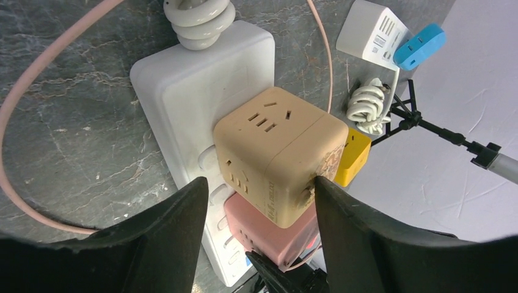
From the camera's view, does putting your hand on the right side of the white power strip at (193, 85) and pushing move the white power strip toward the beige cube plug at (279, 138)?
Answer: no
Suppose a radar at the camera lens pinged once. Would the echo off the blue plug at (423, 45) arrive before the echo off the beige cube plug at (279, 138)?
Answer: no
If the camera had to face away from the blue plug at (423, 45), which way would it rotate, right or left?
Answer: left
If the blue plug at (423, 45) is tapped gently on its left side as the camera sees it, so it shifts a bit, are the white power strip and the blue plug at (423, 45) further apart or closer together afterwards?
Answer: further apart
